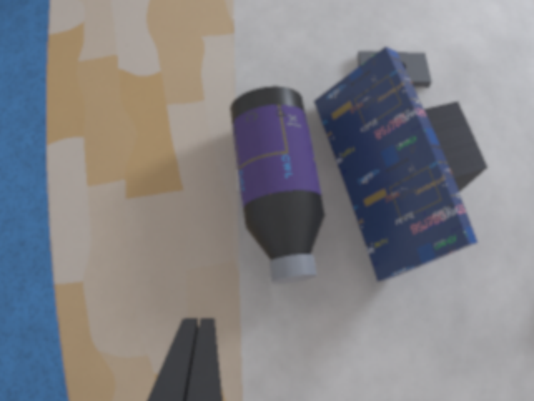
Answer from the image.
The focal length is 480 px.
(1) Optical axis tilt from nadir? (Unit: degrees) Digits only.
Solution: 18
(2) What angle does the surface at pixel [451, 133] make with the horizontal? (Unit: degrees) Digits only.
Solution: 0
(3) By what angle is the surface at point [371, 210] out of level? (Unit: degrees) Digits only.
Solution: 50
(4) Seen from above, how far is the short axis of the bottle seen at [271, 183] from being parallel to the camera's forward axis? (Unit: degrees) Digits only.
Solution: 82
